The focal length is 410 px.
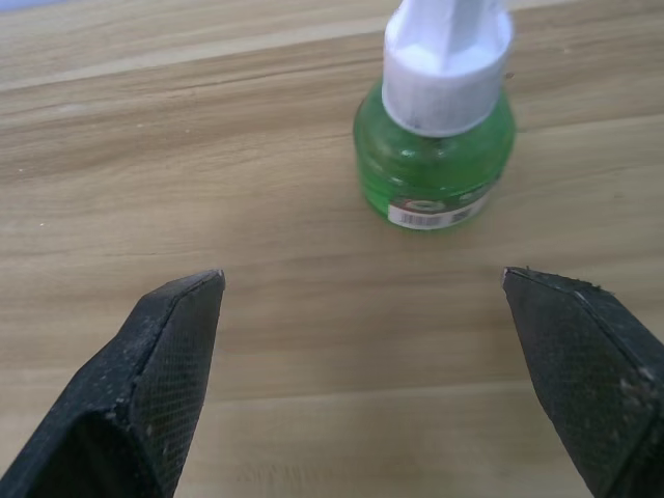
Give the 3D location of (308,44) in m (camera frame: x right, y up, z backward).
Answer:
(-0.009, 0.078, -0.156)

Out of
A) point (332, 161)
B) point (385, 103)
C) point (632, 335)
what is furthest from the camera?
point (332, 161)

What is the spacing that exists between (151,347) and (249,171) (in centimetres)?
8.3

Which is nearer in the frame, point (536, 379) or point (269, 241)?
point (536, 379)

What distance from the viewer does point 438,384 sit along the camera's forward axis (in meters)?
0.101

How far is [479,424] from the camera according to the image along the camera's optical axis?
0.306 feet

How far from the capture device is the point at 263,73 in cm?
15.3

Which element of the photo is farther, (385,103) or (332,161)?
(332,161)

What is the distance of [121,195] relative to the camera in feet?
0.462

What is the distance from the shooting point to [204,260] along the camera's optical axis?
0.125 m

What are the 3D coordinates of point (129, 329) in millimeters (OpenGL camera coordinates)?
(-33, -14, -67)

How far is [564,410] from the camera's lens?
0.074 meters

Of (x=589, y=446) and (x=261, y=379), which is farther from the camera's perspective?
(x=261, y=379)

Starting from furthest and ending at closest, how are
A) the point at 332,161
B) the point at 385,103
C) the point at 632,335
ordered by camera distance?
1. the point at 332,161
2. the point at 385,103
3. the point at 632,335

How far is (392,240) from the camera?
11.9cm

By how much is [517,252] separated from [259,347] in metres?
0.074

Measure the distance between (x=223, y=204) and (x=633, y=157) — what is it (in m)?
0.124

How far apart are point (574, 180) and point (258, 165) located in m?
0.097

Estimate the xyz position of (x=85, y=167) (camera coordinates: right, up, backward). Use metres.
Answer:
(-0.090, 0.029, -0.149)

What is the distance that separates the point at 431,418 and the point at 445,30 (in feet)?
0.276

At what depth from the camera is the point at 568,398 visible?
2.89 inches

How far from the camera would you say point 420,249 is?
116mm
